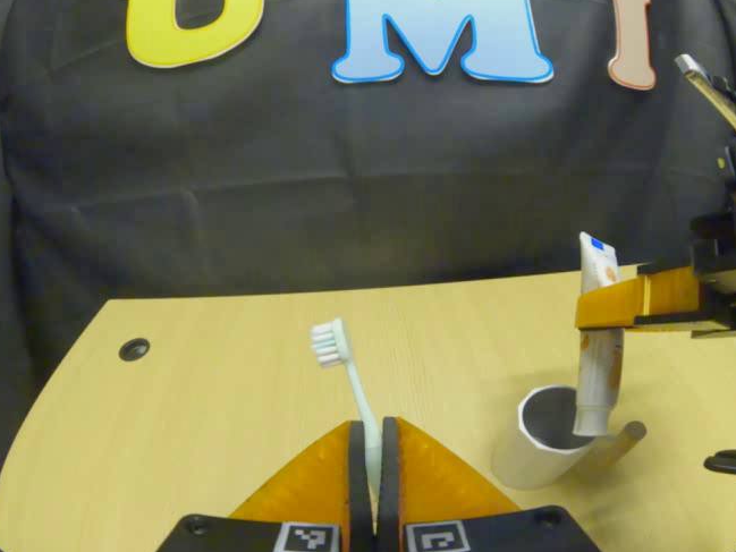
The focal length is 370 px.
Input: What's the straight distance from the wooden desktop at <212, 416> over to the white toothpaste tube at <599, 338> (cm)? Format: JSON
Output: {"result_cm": 42.7}
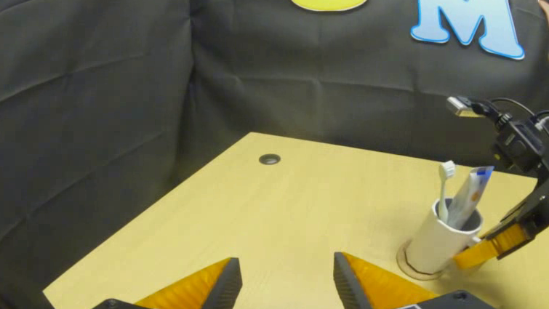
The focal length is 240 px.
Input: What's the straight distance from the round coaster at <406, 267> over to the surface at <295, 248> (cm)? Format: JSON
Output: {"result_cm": 19.7}
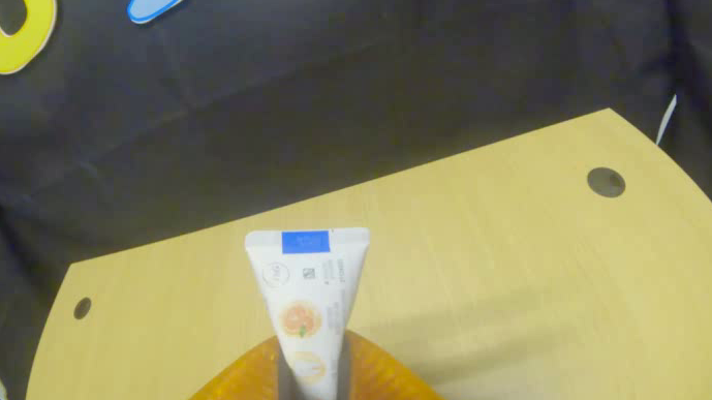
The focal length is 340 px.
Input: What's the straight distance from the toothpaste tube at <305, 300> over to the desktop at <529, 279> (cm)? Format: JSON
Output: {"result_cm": 28.7}
